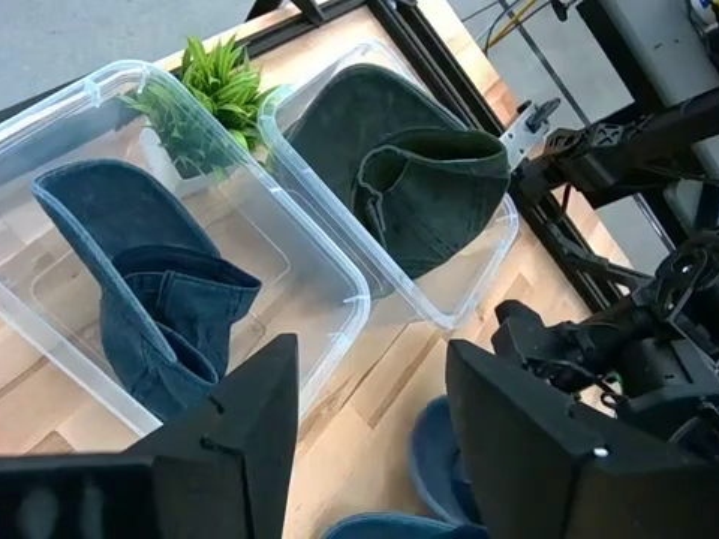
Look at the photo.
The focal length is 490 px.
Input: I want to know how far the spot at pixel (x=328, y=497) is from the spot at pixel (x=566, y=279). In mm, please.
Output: 527 mm
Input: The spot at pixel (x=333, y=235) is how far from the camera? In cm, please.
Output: 41.2 cm
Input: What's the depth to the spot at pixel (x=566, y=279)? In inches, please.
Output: 31.2 in
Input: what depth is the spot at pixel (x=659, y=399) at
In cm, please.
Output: 37.7 cm
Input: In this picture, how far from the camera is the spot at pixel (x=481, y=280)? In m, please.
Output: 0.461 m
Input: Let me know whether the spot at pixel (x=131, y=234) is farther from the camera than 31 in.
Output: no
